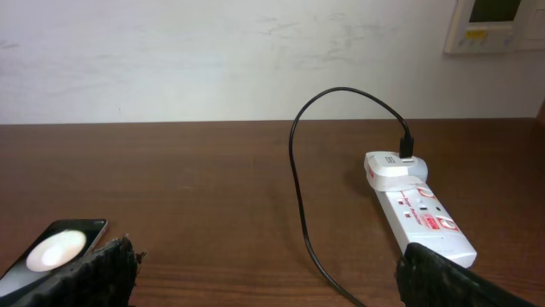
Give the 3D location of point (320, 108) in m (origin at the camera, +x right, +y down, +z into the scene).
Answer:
(0.106, -0.098, 0.622)

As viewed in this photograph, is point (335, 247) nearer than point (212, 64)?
Yes

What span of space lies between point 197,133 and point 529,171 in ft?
1.90

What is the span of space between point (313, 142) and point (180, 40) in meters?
0.33

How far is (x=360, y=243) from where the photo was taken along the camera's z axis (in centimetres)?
32.1

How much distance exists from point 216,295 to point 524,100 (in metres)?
0.73

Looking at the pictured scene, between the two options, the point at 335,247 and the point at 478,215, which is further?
the point at 478,215

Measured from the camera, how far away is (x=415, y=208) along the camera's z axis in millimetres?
332

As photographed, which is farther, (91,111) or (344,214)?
(91,111)

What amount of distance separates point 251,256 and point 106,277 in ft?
0.79

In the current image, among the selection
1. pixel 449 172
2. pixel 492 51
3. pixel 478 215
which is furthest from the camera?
pixel 492 51

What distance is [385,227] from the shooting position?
342 millimetres

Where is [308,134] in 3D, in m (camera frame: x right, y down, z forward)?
(0.072, -0.039, 0.569)

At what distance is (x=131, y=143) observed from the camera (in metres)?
0.55

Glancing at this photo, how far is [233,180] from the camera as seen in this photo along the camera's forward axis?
0.43 metres

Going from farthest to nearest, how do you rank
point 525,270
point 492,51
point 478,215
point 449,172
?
point 492,51
point 449,172
point 478,215
point 525,270

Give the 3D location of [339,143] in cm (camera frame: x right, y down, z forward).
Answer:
(12.7, -1.9, 53.3)

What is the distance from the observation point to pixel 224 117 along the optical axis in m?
0.63

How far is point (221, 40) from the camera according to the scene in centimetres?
55.0

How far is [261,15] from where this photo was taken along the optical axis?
1.730 ft

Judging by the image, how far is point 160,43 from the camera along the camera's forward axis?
55.2 centimetres

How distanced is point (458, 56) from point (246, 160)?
0.47 metres

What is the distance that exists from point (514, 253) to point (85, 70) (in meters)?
0.76
